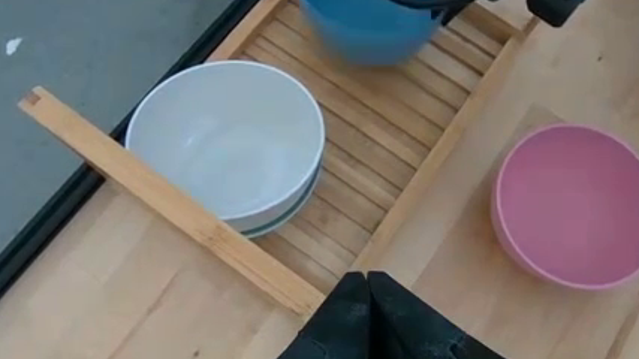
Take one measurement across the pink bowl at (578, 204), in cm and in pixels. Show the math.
Actual size ≈ 14.5 cm
Edges: (557, 283), (600, 132)
Size in the image = sqrt((600 - 557)^2 + (283 - 132)^2) = 157 px
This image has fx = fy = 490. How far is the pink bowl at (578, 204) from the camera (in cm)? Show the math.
Depth = focal length * actual size / size in the image = 490 * 14.5 / 157 = 45.3 cm
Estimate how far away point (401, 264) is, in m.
0.469
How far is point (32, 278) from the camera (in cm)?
44.8
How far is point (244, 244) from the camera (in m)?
0.297
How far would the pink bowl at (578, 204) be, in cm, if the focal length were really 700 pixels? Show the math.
Depth = focal length * actual size / size in the image = 700 * 14.5 / 157 = 64.6 cm
